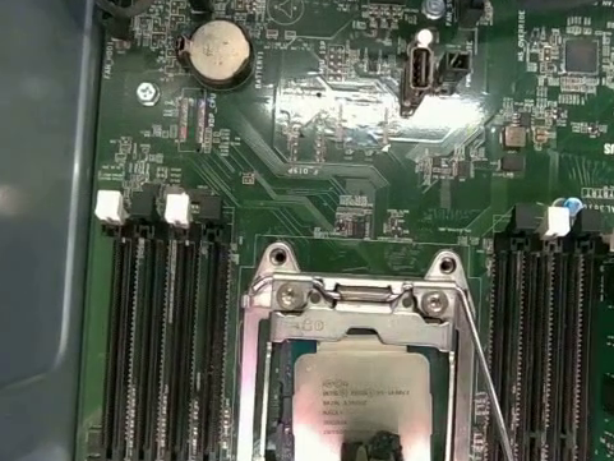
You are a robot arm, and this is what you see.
- Given point [9, 362] and point [384, 275], return the one farther from the camera. Return JSON.
- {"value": "point [384, 275]"}
- I want to know how far the cpu at [356, 385] is from the camera. [centimeters] Return JSON.
- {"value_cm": 15.7}
- What distance separates the cpu at [356, 385] from the open metal-framed socket at [356, 290], in centimeters? Return JSON.
- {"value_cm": 3.0}
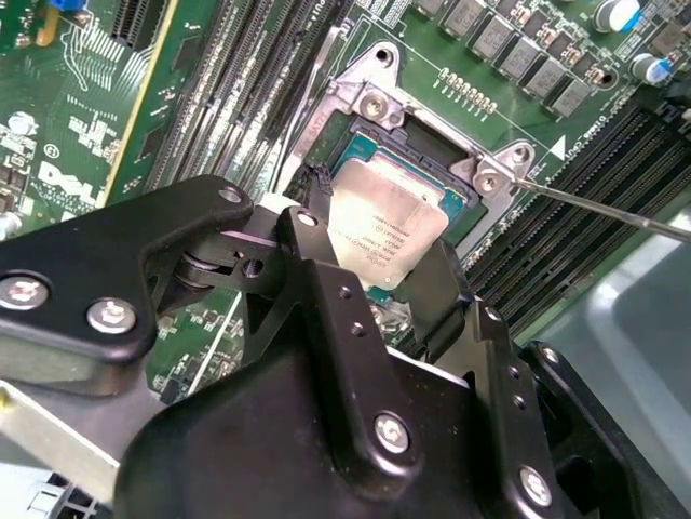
- I want to know how far the dark motherboard socket at [416, 146] is from the camera. [centimeters] Return JSON.
- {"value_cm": 14.4}
- What distance separates the dark motherboard socket at [416, 146] from the cpu at [388, 227], in centimeters? Return JSON.
- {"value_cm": 3.0}
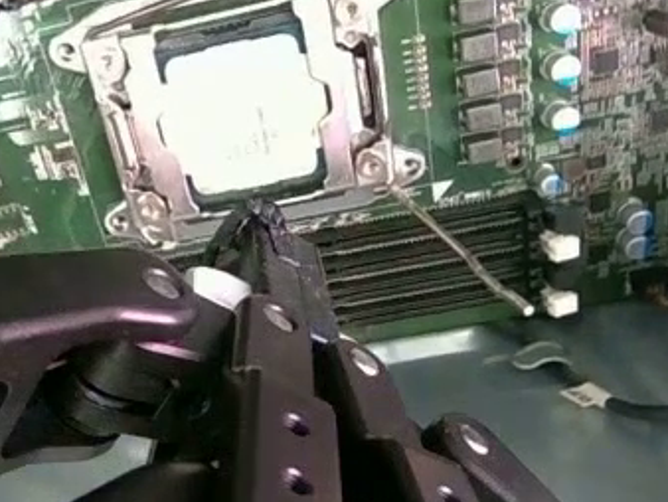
- I want to know how far point [147, 315] is from the camera. [centimeters] Return JSON.
- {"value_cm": 10.5}
- What distance separates point [584, 24] from point [548, 261], in centimeters? Return JSON.
- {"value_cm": 7.0}
